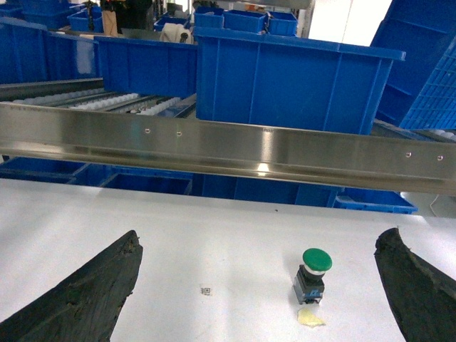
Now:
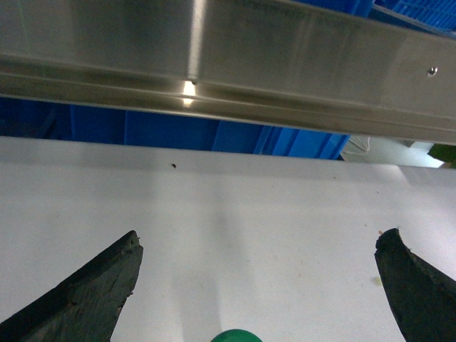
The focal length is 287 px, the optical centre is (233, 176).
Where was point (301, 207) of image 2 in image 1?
[350, 232]
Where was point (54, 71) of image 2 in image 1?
[234, 165]
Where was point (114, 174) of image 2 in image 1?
[248, 213]
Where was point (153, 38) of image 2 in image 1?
[274, 150]
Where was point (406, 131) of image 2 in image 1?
[408, 187]
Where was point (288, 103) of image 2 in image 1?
[334, 174]
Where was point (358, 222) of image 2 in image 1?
hidden
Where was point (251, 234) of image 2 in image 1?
[321, 242]
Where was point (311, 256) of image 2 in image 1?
[356, 254]
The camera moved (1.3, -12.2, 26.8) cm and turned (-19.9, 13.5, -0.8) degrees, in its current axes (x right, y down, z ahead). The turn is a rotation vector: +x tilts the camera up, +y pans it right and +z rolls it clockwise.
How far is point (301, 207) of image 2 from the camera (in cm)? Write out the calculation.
Same point in image 1: (350, 232)
Lens distortion: small
Without the rotation = (350, 232) rotated by (19.9, -13.5, 0.8) degrees = (276, 132)
Shift in y = 132 − 207 = -75 px
Pixels from centre = 132 − 176 = -44 px
Depth = (focal length × move down − pixels from centre × move ahead) / shift = (287 × (-12.2) − (-44) × 26.8) / (-75) = (-3501.4 − (-1179.2)) / (-75) = -2322.2 / (-75) = 31.0 cm
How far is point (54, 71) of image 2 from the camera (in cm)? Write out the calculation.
Same point in image 1: (234, 165)
Lens distortion: small
Without the rotation = (234, 165) rotated by (19.9, -13.5, 0.8) degrees = (163, 57)
Shift in x = 163 − 54 = 109 px
Pixels from centre = 163 − 233 = -70 px
Depth = (focal length × move right − pixels from centre × move ahead) / shift = (287 × 1.3 − (-70) × 26.8) / 109 = (373.1 − (-1876)) / 109 = 2249.1 / 109 = 20.6 cm
